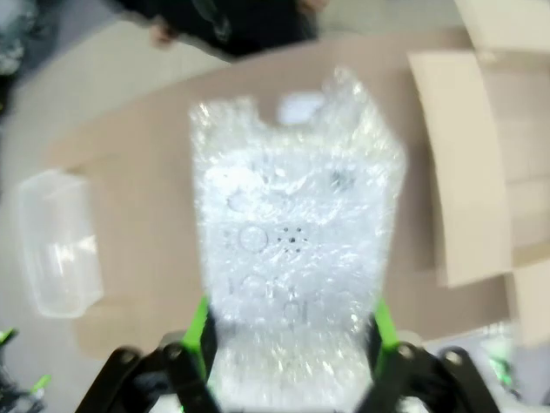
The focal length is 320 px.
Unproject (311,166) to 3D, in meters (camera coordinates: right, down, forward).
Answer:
(0.012, -0.014, 0.107)

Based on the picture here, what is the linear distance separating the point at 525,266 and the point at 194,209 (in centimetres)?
60.0

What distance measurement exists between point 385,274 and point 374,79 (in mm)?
348

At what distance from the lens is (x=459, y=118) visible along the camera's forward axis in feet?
1.257

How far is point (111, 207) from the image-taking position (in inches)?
25.29

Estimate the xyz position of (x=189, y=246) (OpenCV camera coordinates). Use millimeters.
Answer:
(-170, 78, 606)

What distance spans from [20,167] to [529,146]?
285.7cm

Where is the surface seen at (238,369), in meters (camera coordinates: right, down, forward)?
(-0.017, 0.075, 0.132)

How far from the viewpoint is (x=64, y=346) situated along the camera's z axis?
1.878 metres

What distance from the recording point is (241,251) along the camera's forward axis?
0.385ft

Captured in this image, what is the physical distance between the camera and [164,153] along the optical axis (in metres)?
0.606

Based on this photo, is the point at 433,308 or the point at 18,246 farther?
the point at 18,246

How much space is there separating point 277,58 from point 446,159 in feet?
1.155

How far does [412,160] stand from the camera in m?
0.510

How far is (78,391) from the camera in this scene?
1.893 meters

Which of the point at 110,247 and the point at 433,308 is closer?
the point at 433,308

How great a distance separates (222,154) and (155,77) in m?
1.750

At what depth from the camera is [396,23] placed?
1269 mm

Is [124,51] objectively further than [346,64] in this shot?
Yes

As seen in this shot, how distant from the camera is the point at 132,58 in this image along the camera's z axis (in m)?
1.602

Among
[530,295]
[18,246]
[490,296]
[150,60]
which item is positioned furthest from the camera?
[18,246]

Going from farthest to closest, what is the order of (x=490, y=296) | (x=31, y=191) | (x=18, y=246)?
1. (x=18, y=246)
2. (x=31, y=191)
3. (x=490, y=296)

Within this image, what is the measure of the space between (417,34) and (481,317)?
0.552 m
